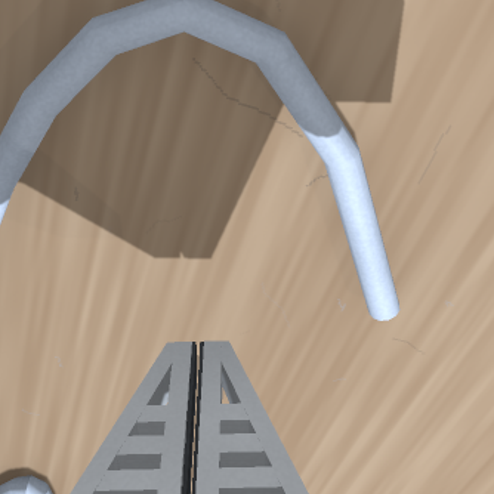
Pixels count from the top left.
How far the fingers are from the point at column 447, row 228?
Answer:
56 mm
